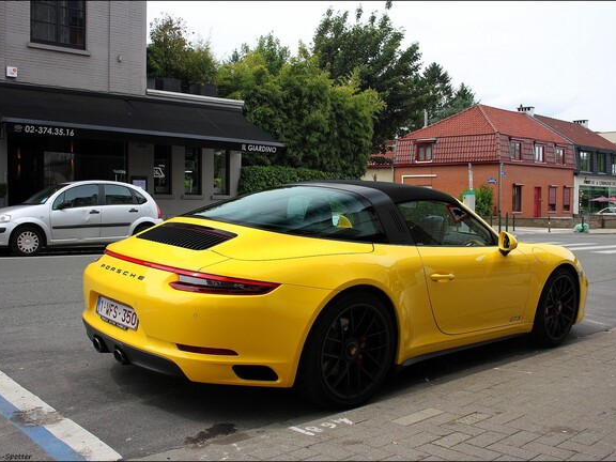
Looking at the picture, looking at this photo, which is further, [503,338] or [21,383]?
[503,338]

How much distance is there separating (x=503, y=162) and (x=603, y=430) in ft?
138

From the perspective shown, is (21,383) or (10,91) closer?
(21,383)

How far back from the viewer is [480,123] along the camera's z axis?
4636 centimetres

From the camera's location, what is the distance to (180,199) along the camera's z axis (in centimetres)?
2132

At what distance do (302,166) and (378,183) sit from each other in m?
19.7

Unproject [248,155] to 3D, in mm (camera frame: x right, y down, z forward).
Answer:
(-2181, -2774, 23883)

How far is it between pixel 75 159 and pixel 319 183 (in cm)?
1574

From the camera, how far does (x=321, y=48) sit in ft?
139

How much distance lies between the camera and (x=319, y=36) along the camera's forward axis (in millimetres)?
43024

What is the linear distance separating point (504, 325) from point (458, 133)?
142 ft

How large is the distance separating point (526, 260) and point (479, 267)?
0.75 metres

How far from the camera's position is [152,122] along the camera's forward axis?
62.0 feet

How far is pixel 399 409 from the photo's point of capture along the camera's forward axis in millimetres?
4143

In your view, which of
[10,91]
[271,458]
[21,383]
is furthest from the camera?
[10,91]

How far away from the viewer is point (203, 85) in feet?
73.7

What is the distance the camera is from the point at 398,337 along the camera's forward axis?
174 inches

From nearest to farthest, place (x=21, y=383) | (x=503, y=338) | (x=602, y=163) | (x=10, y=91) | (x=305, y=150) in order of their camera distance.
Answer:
1. (x=21, y=383)
2. (x=503, y=338)
3. (x=10, y=91)
4. (x=305, y=150)
5. (x=602, y=163)

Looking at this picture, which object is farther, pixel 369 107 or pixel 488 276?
pixel 369 107

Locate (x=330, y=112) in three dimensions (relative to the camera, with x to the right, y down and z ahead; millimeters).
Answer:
(896, -4600, 25223)

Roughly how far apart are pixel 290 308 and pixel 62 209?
10983 mm

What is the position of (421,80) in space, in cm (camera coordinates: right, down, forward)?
(761, -1004, 4319)

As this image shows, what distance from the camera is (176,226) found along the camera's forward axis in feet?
15.3
